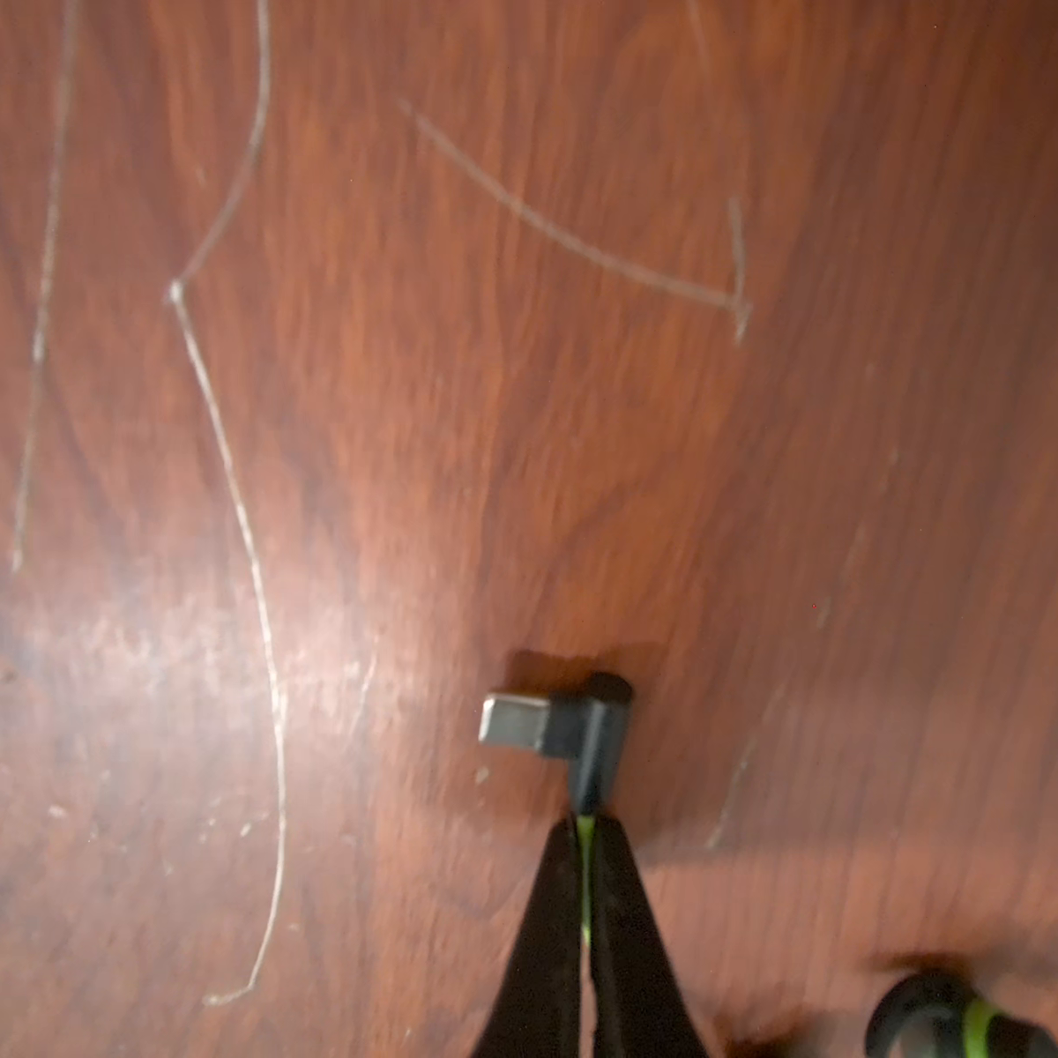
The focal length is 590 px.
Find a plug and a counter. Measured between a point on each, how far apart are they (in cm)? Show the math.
Plug: at (562, 734), depth ≈ 8.7 cm
Counter: at (962, 458), depth ≈ 7.7 cm
Gap in the image plane ≈ 6.4 cm
Depth gap = 8.7 − 7.7 = 1.0 cm
Straight-line distance = √(gap in the image plane² + depth gap²) = √(6.4² + 1.0²) = 6.5 cm
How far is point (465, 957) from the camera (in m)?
0.104
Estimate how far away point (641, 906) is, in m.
0.073
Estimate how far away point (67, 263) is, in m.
0.068
